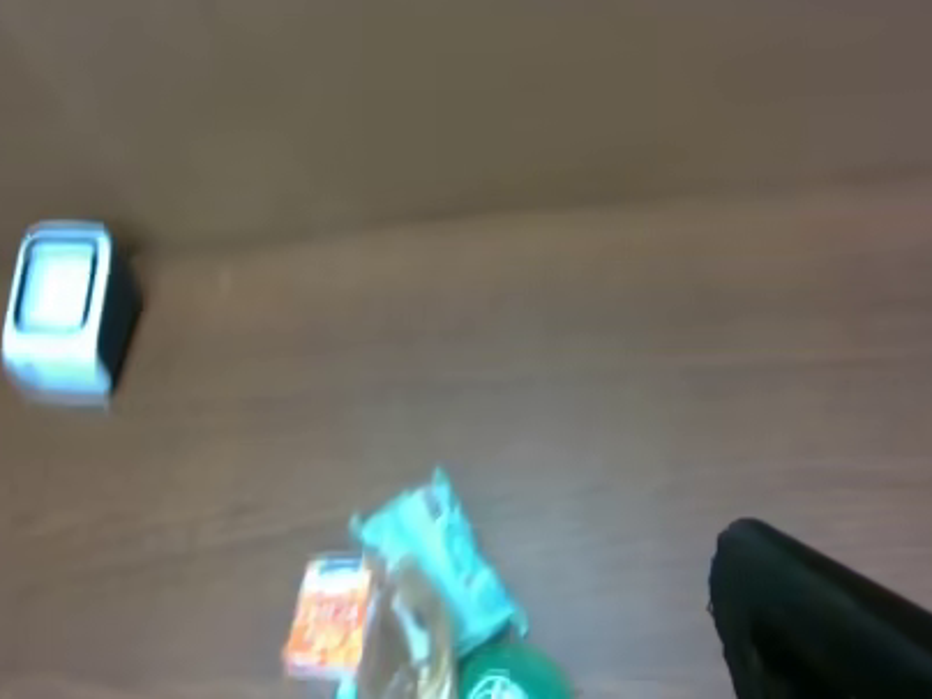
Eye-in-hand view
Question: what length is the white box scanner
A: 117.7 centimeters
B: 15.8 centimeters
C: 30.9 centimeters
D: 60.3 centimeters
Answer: B

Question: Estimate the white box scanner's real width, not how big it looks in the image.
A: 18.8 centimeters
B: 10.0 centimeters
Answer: B

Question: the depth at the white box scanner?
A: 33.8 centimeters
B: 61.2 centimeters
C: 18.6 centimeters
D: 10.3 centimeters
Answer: B

